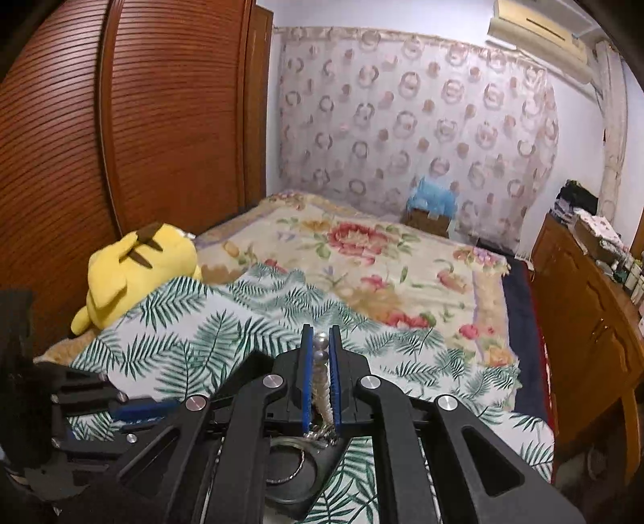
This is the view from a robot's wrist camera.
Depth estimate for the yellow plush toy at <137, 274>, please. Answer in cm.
53.7 cm
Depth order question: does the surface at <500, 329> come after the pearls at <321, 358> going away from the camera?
Yes
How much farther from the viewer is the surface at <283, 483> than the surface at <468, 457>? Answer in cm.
12.9 cm
